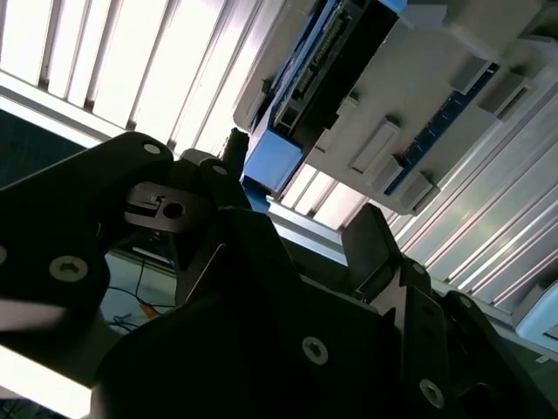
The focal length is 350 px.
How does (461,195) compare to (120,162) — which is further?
(461,195)

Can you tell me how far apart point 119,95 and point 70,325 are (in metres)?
0.294

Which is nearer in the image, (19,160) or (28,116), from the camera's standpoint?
(28,116)

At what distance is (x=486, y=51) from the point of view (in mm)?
155

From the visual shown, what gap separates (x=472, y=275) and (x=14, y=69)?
51.9cm

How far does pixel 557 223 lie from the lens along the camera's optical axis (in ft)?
1.225

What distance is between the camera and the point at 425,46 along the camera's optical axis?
279 millimetres

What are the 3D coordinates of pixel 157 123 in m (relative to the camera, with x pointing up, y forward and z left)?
(0.078, 0.322, 0.113)

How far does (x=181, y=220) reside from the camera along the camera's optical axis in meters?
0.101

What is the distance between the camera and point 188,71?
0.297 m

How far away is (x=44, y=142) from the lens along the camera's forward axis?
1.195 metres

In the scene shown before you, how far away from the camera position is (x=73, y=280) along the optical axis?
0.203 ft

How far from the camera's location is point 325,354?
68 millimetres

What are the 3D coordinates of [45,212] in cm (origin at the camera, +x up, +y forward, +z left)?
(-0.1, 7.1, 4.8)

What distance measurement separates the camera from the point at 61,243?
67 millimetres

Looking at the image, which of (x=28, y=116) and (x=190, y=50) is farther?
(x=28, y=116)

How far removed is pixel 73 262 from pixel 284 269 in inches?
1.72

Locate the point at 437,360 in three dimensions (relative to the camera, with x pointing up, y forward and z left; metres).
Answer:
(-0.035, 0.079, -0.037)

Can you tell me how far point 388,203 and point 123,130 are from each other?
271mm

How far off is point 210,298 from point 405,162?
10.91 inches

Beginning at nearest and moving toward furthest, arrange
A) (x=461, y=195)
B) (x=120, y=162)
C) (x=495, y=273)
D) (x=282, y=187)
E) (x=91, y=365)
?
(x=91, y=365) → (x=120, y=162) → (x=282, y=187) → (x=461, y=195) → (x=495, y=273)

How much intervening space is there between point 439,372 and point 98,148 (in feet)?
0.332

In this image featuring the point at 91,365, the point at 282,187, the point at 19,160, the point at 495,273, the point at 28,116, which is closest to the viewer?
the point at 91,365
